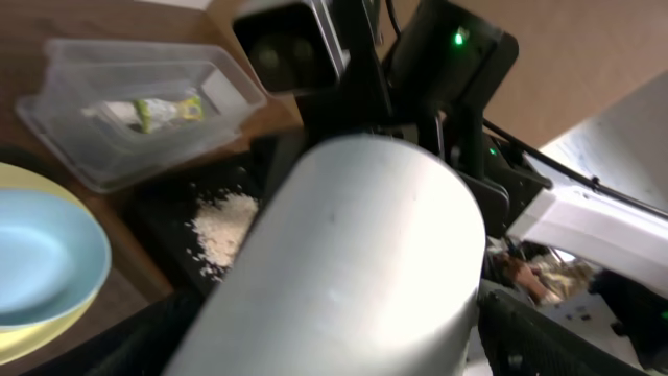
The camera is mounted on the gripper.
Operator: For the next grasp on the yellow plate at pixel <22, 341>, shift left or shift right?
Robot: Left
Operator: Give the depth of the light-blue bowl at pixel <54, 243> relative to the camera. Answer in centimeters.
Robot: Around 32.3 centimeters
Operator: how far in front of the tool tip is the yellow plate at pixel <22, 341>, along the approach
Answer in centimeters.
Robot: Around 11.6 centimeters
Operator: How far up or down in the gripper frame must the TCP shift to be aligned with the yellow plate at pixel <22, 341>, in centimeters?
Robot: 15.6 centimeters down
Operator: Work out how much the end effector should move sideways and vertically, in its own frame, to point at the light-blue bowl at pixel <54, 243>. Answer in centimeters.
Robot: 27.1 centimeters left; 11.8 centimeters down
